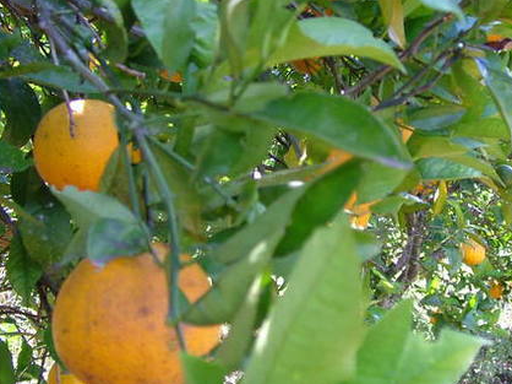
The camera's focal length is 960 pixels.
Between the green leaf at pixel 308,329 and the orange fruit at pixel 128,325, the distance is 147 millimetres.
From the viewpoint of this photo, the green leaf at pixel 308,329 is 394 millimetres away.
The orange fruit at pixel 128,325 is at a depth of 501 millimetres.
